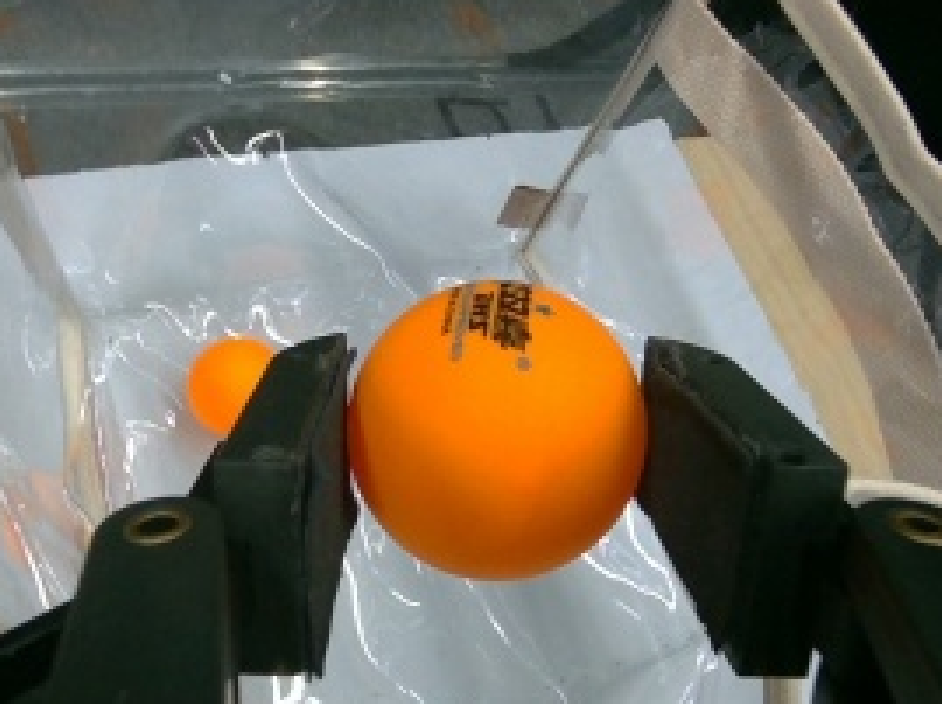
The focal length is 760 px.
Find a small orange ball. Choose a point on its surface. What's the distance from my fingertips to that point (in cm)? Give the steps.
Where the fingertips would meet: pixel (493, 397), depth ≈ 11.2 cm
Small orange ball: pixel (229, 366), depth ≈ 29.3 cm
Forward = object depth - fingertip depth = 29.3 - 11.2 = 18.1 cm
Right of the fingertips ≈ -8.7 cm
Down from the fingertips ≈ -0.1 cm
Total distance = √(forward² + right² + down²) = √(18.1² + (-8.7)² + (-0.1)²) = 20.1 cm
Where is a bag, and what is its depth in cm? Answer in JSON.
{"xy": [159, 222], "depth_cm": 34.0}
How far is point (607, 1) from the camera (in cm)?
28.4
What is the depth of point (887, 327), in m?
0.205
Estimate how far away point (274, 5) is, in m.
0.256
